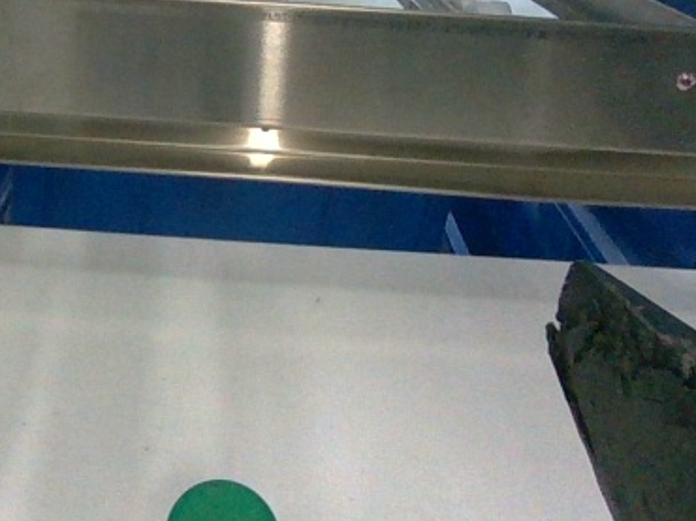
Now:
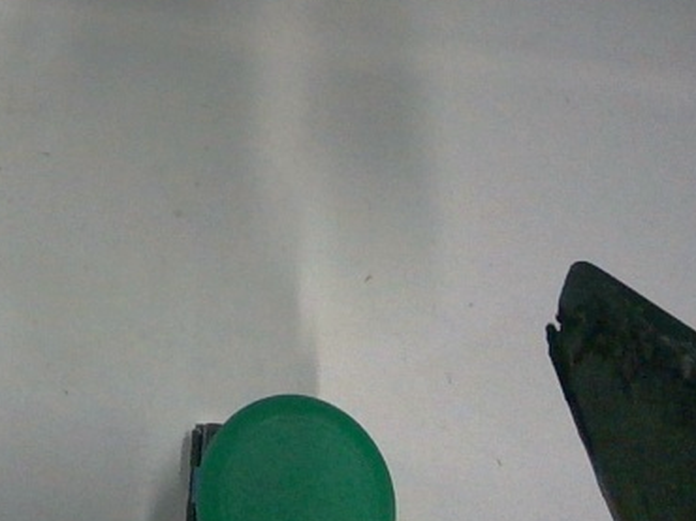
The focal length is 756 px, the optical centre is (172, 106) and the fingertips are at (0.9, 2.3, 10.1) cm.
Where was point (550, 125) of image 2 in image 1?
[393, 383]
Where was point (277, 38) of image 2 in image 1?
[206, 336]
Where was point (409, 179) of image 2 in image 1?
[297, 420]
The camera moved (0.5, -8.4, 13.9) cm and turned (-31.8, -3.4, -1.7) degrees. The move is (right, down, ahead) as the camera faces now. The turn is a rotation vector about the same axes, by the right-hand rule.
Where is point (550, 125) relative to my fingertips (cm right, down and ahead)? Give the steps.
Match in image 1: (393, 383)
Lens distortion: small
Corrected for the turn = (393, 383) rotated by (31.8, 3.4, 1.7) degrees = (431, -42)
Disparity in y = -42 - 125 = -167 px
Pixels from centre = -42 - 106 = -148 px
Depth = (focal length · move down - pixels from centre · move ahead) / disparity = (756 · (-8.4) - (-148) · 13.9) / (-167) = (-6350.4 - (-2057.2)) / (-167) = -4293.2 / (-167) = 25.7 cm
Right of the camera = (x - centre x) · depth / focal length = (550 - 172) · 25.7 / 756 = 12.8 cm
Down from the camera = (y - centre y) · depth / focal length = (125 - 106) · 25.7 / 756 = 0.6 cm
Offset = (right, down, depth) - fingertips = (12.8, 0.6, 25.7) - (0.9, 2.3, 10.1) = (11.9, -1.7, 15.6) cm
If I closed now, would that point be between the fingertips? no
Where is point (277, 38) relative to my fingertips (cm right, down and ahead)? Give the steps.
Match in image 1: (206, 336)
Lens distortion: small
Corrected for the turn = (206, 336) rotated by (31.8, 3.4, 1.7) degrees = (251, -93)
Disparity in y = -93 - 38 = -131 px
Pixels from centre = -93 - 106 = -199 px
Depth = (focal length · move down - pixels from centre · move ahead) / disparity = (756 · (-8.4) - (-199) · 13.9) / (-131) = (-6350.4 - (-2766.1)) / (-131) = -3584.3 / (-131) = 27.4 cm
Right of the camera = (x - centre x) · depth / focal length = (277 - 172) · 27.4 / 756 = 3.8 cm
Down from the camera = (y - centre y) · depth / focal length = (38 - 106) · 27.4 / 756 = -2.5 cm
Offset = (right, down, depth) - fingertips = (3.8, -2.5, 27.4) - (0.9, 2.3, 10.1) = (2.9, -4.8, 17.3) cm
If I closed now, would that point be between the fingertips? no
